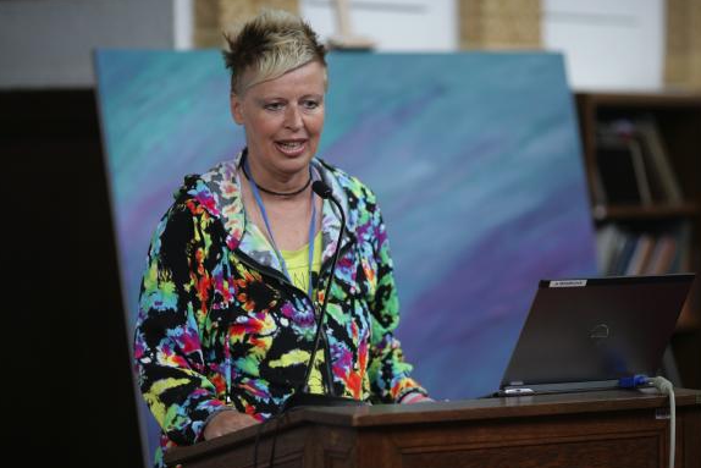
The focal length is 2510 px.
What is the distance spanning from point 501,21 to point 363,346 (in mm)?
6269

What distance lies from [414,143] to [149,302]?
14.9ft

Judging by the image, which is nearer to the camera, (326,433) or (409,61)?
(326,433)

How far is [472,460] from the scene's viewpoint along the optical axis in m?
4.30

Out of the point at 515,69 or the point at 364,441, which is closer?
the point at 364,441

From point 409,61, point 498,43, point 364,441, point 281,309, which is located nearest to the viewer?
point 364,441

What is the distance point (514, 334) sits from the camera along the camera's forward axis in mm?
9731

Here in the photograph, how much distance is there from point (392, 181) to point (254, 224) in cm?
412

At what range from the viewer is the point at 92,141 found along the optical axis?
10.5 m

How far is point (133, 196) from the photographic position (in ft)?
27.6

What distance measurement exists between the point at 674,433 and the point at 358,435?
0.92 m

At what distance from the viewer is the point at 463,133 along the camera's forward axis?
9819 mm

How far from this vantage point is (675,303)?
16.5ft

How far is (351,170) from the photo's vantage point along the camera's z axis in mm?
9305

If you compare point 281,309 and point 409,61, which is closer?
point 281,309

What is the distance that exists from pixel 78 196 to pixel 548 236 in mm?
2003

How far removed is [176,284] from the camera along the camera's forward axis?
5142 mm

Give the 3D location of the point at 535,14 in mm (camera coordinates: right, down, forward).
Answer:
(870, -1033, 11771)

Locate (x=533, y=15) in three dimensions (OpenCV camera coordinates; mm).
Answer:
(857, -1026, 11755)

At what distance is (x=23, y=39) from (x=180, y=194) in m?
5.09

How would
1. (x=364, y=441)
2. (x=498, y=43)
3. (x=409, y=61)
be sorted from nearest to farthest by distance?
1. (x=364, y=441)
2. (x=409, y=61)
3. (x=498, y=43)

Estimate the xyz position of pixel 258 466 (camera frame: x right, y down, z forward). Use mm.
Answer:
(-165, 416, 4489)

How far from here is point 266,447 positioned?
4.45 m
